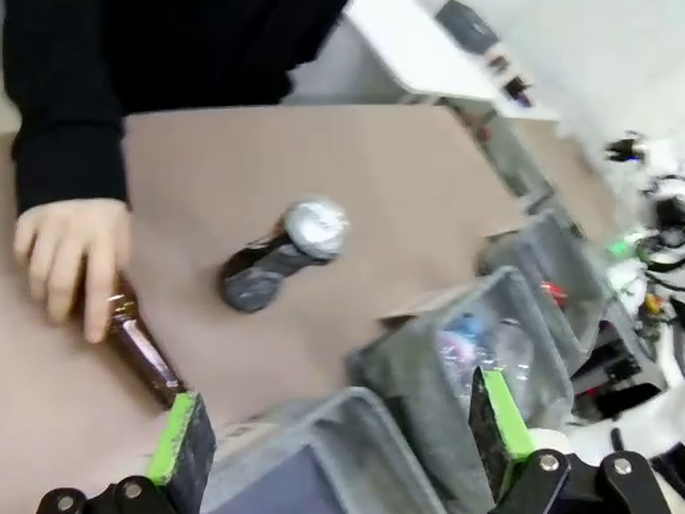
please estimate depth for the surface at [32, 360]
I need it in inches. Approx. 11.8 in.
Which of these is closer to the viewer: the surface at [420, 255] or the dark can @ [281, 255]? The dark can @ [281, 255].
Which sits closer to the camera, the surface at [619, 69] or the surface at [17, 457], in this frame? The surface at [17, 457].
